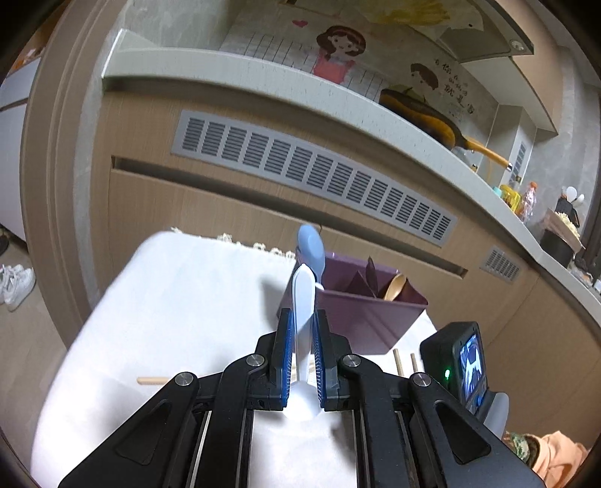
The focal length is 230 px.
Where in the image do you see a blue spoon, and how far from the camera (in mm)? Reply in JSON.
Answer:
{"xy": [310, 243], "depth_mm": 271}

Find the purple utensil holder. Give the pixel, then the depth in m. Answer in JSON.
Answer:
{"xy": [356, 318], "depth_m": 0.250}

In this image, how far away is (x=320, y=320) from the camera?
109mm

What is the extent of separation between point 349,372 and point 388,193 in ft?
1.246

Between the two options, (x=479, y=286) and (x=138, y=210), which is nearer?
(x=138, y=210)

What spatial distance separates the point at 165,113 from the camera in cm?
28.3

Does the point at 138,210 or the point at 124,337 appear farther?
the point at 138,210

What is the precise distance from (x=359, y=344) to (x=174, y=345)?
0.739ft

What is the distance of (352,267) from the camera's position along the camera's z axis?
1.003ft

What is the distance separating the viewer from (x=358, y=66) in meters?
0.678

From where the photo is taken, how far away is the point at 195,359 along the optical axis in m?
0.205

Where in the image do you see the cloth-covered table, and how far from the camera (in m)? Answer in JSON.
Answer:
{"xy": [169, 300], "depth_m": 0.253}

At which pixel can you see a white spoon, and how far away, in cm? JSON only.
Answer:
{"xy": [304, 297], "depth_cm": 12.5}

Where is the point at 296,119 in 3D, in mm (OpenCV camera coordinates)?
(-8, -209, 318)

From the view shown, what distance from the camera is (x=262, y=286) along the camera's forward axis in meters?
0.351

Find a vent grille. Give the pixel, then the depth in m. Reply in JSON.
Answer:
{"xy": [311, 173], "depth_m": 0.364}

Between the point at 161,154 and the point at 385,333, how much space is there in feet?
1.463

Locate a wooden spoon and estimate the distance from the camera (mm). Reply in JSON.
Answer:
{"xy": [394, 286], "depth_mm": 325}

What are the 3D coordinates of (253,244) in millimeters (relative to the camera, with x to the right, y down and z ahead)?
(-87, -16, 420)

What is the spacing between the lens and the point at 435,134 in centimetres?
51.0

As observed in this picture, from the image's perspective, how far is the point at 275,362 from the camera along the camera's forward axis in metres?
0.079

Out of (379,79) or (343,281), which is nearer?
(343,281)

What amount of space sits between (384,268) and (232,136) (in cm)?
31.1
